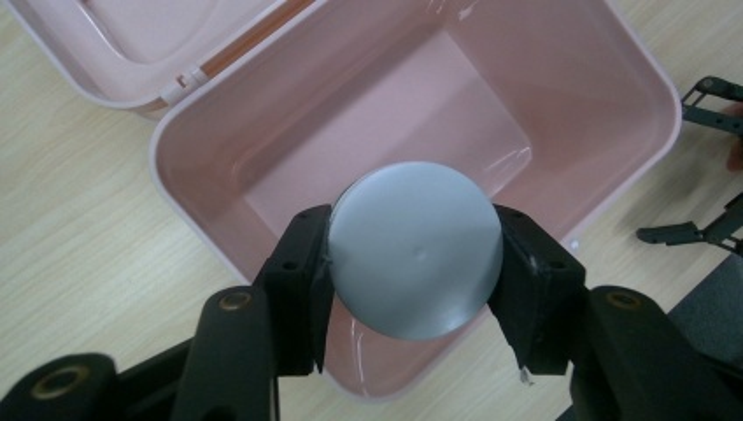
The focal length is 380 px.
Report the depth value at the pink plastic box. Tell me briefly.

The camera is 10.4 in from the pink plastic box.

